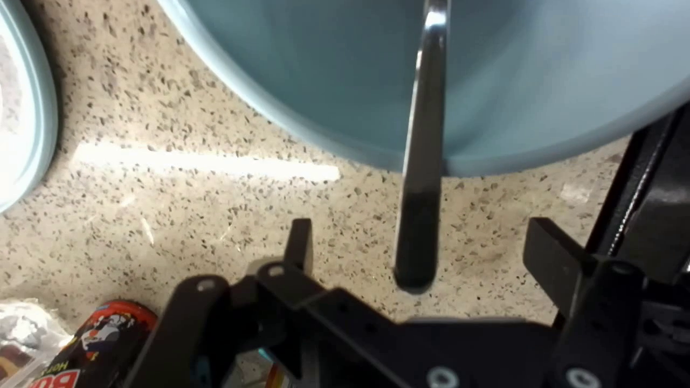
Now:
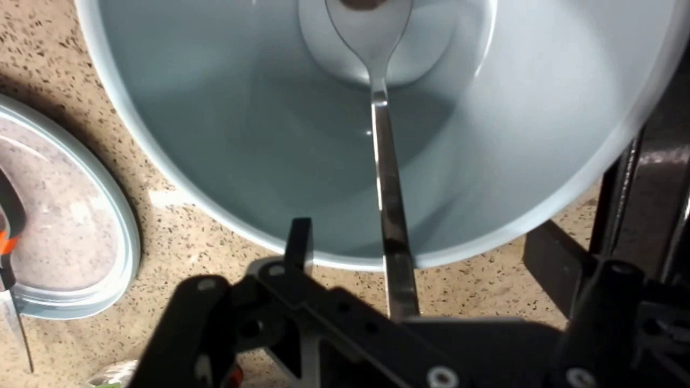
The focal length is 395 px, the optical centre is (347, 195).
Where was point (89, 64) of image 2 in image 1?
out of view
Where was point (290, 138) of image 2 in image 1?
out of view
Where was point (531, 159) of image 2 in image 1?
[620, 28]
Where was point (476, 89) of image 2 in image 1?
out of view
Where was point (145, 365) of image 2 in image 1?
on the gripper
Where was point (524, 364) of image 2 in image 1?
on the gripper
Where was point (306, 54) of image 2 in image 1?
out of view
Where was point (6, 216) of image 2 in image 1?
out of view
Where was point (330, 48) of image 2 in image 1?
out of view
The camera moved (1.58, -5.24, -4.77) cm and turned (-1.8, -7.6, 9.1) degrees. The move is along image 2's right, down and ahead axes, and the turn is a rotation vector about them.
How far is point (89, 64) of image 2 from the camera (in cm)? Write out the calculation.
In image 1: out of view, so can't triangulate
Depth: about 22.0 cm
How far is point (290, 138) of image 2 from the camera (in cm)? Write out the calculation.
In image 1: out of view, so can't triangulate
Depth: about 19.7 cm
